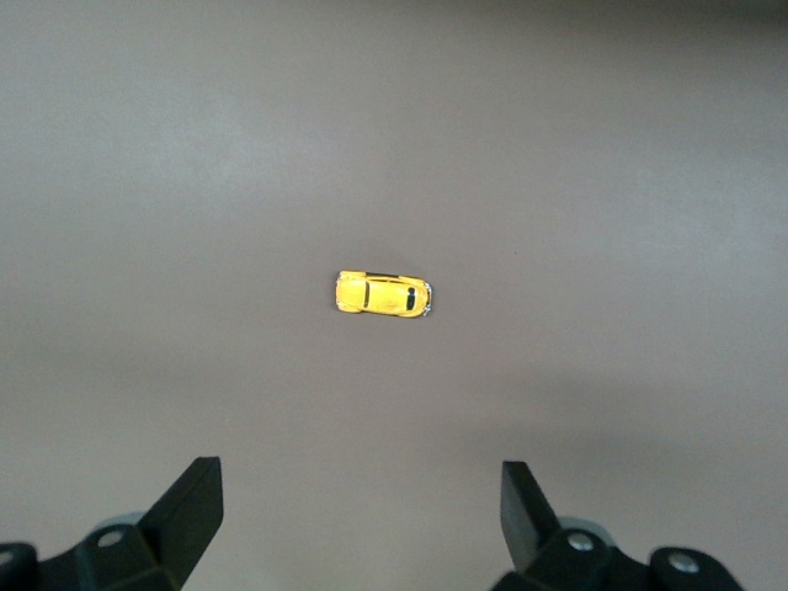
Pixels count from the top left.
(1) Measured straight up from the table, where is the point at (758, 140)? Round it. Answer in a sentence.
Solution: Relative to the table, the height of the point at (758, 140) is 0 centimetres.
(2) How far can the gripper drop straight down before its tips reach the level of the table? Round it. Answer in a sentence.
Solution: To bring its tips level with the table, the hand must descend 41 centimetres.
